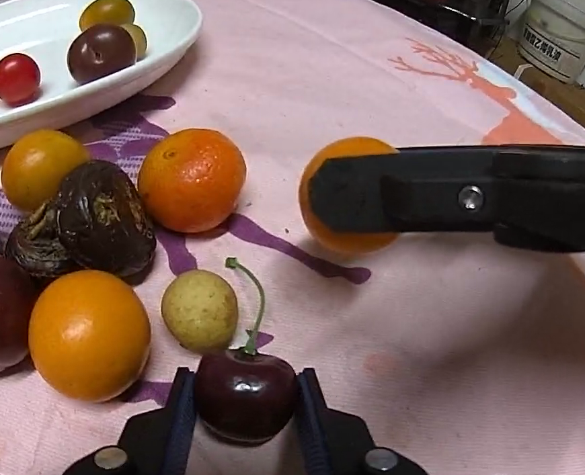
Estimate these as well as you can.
pixel [179, 430] vs pixel [370, 297] nearer camera - pixel [179, 430]
closer to viewer pixel [397, 374] vs pixel [495, 269] - pixel [397, 374]
pixel [373, 31] distance from lens - 13.1in
pixel [181, 176] depth from viewpoint - 5.6in
pixel [37, 179] depth from viewpoint - 5.3in
spatial distance pixel [179, 430] to pixel [370, 297] - 3.5in
